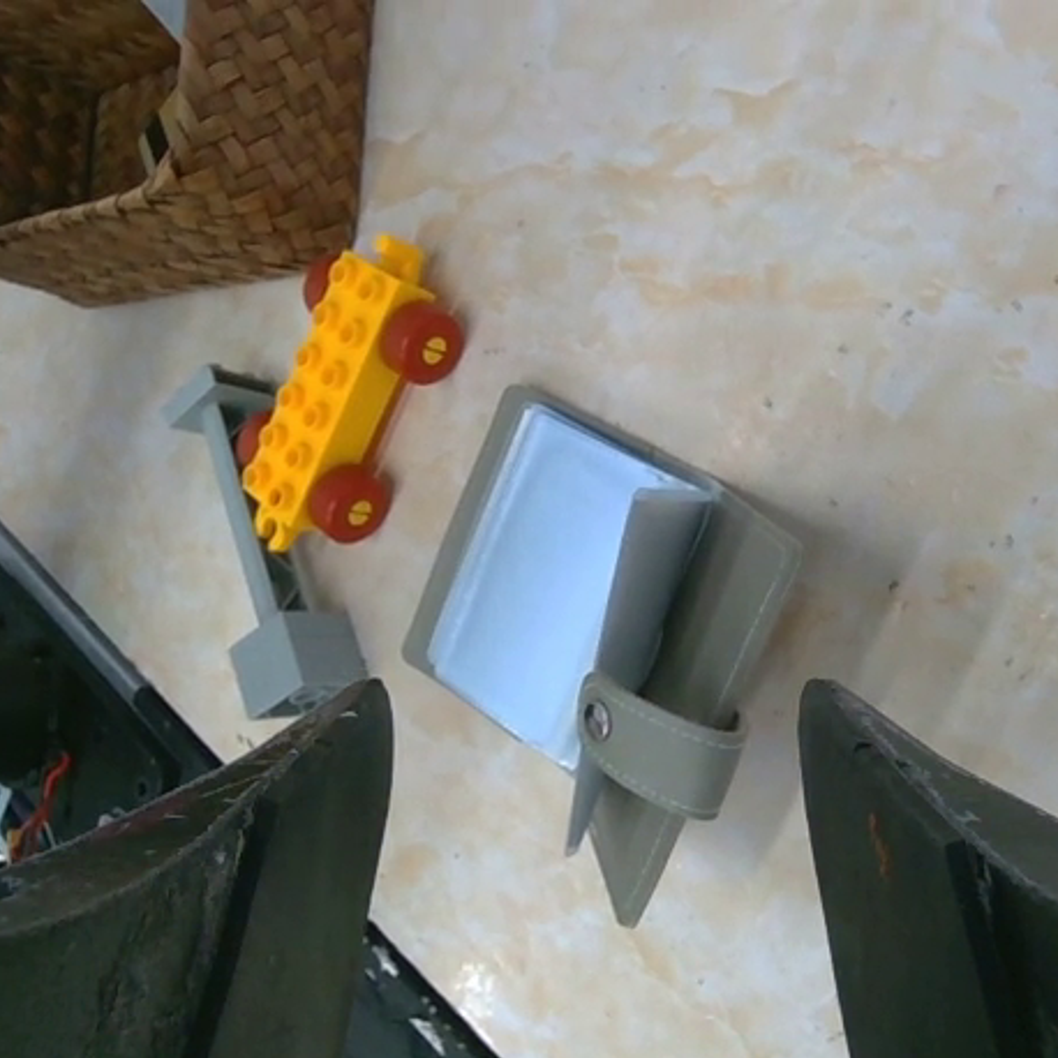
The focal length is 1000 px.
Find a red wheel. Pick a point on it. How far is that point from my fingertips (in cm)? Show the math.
Where the fingertips would meet: pixel (595, 699), depth ≈ 14.9 cm
Red wheel: pixel (421, 347), depth ≈ 34.1 cm
Forward = object depth − fingertip depth = 34.1 − 14.9 = 19.2 cm
Right of the fingertips ≈ -6.4 cm
Down from the fingertips ≈ -9.3 cm
Total distance = √(forward² + right² + down²) = √(19.2² + (-6.4)² + (-9.3)²) = 22.3 cm
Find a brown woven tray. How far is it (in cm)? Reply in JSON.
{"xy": [264, 82], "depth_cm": 34.8}
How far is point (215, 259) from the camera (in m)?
0.390
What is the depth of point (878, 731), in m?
0.119
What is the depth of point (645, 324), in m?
0.316
